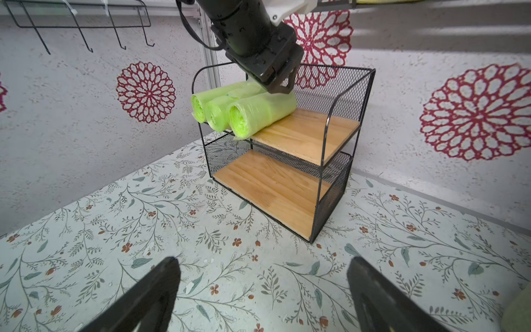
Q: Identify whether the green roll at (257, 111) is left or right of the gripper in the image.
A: left
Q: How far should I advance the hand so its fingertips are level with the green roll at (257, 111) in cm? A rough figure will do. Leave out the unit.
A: 24
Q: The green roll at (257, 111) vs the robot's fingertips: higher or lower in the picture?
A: higher
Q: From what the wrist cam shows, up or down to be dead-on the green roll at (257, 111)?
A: up
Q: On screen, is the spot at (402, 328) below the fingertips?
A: yes
